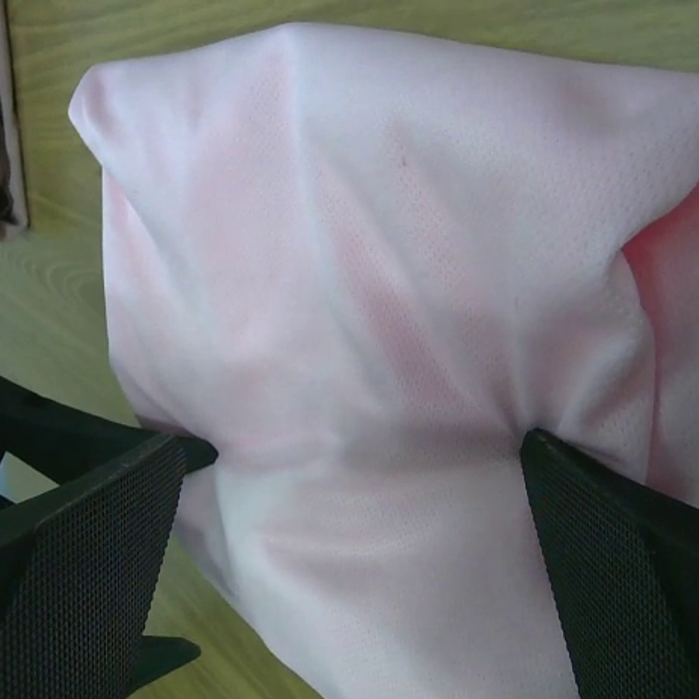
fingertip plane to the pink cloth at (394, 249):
2.6 centimeters.
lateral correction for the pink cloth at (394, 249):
Right.
